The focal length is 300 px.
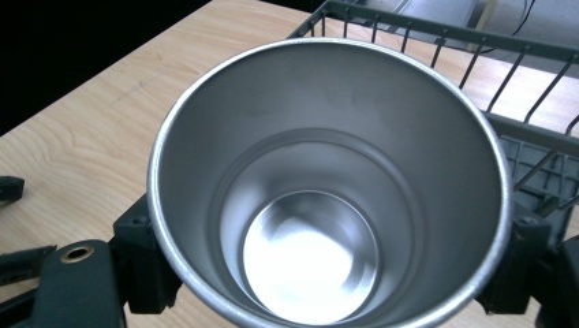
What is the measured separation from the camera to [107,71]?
1.320 feet

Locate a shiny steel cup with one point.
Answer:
[328,192]

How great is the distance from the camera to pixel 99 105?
35.9 centimetres

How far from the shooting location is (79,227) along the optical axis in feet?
0.854

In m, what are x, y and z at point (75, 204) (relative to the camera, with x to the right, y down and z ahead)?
(-0.200, 0.038, 0.276)

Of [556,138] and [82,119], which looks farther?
[82,119]

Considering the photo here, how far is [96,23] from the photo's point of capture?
33.57 inches

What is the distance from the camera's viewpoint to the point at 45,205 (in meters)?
0.278

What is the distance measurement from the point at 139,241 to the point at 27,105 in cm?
93.9

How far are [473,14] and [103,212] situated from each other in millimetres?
1757

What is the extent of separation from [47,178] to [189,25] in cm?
29.5

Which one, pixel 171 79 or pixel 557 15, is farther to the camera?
pixel 557 15

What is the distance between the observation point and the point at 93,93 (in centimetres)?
37.4

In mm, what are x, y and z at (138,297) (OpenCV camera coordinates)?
(-37, 33, 72)

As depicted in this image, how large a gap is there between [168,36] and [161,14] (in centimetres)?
75.8

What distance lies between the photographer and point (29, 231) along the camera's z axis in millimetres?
263

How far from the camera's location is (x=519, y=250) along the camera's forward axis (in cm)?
6.4

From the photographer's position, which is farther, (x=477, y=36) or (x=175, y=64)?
(x=175, y=64)
